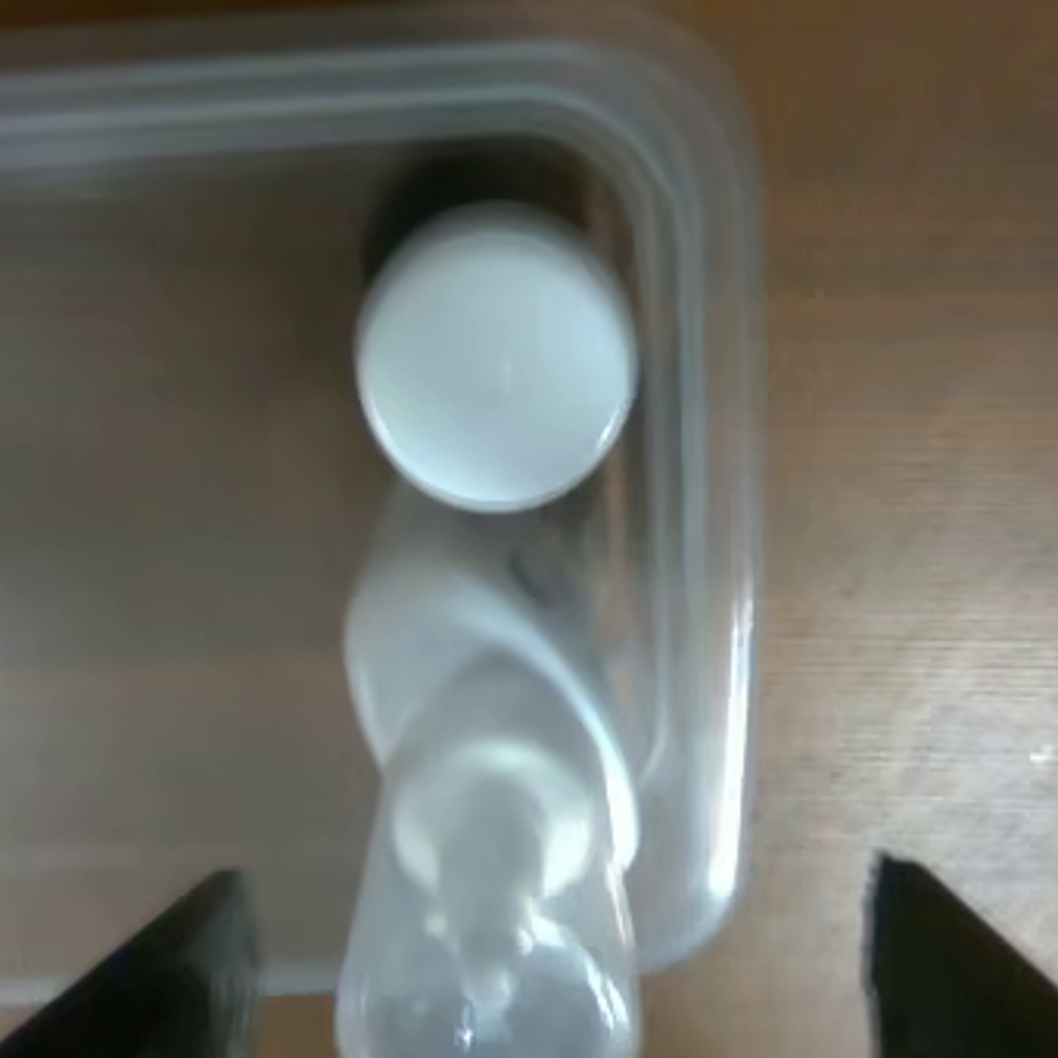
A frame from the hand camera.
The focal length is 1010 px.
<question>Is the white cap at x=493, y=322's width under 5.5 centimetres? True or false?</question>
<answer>true</answer>
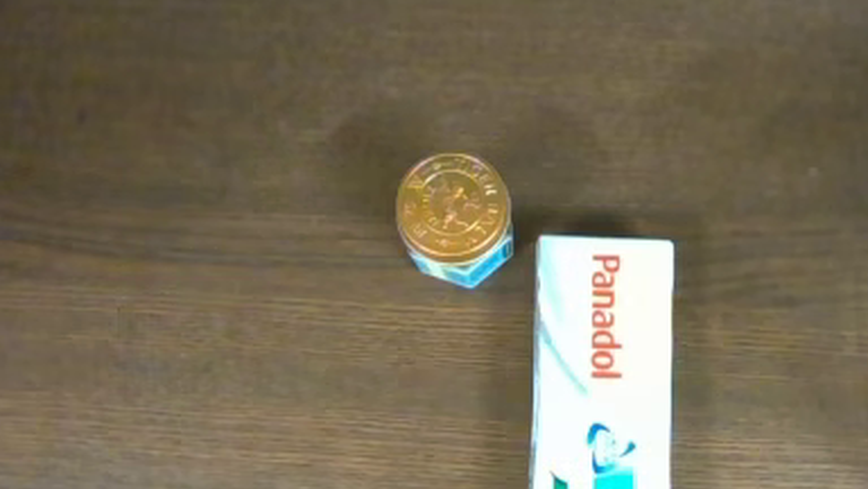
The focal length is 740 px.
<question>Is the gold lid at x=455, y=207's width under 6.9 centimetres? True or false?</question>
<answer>true</answer>
